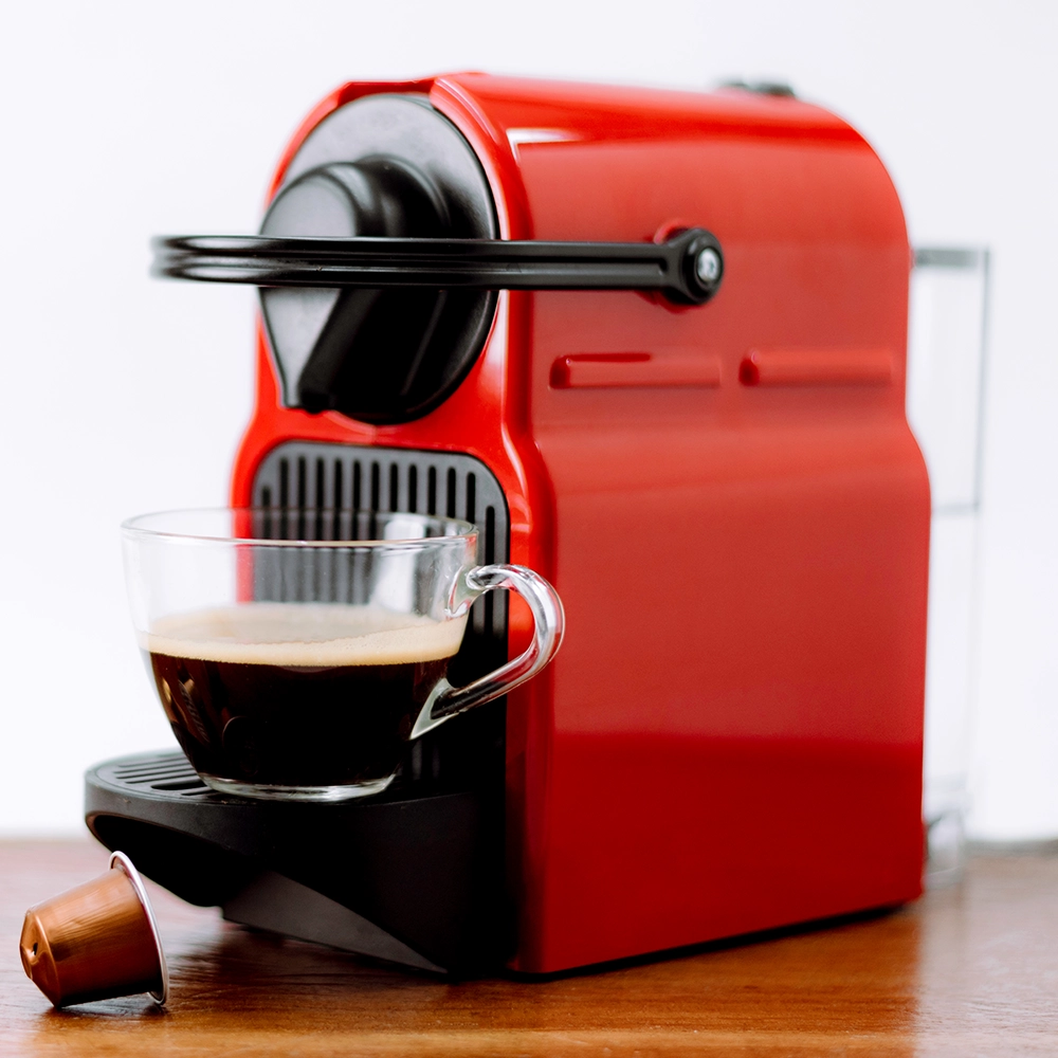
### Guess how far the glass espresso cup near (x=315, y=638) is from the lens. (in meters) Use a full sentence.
The glass espresso cup near (x=315, y=638) sits 0.667 meters from the camera.

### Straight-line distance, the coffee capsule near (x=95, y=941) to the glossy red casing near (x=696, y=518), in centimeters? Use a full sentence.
The distance of the coffee capsule near (x=95, y=941) from the glossy red casing near (x=696, y=518) is about 18.3 centimeters.

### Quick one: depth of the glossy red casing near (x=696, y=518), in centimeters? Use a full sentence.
The glossy red casing near (x=696, y=518) is at a depth of 70.8 centimeters.

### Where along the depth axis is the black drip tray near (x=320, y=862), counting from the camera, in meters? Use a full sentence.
Along the camera's viewing axis, the black drip tray near (x=320, y=862) is 0.662 meters out.

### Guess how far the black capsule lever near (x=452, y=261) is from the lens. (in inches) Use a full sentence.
In this image, the depth of the black capsule lever near (x=452, y=261) is roughly 26.2 inches.

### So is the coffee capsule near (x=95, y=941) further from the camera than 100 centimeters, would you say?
No.

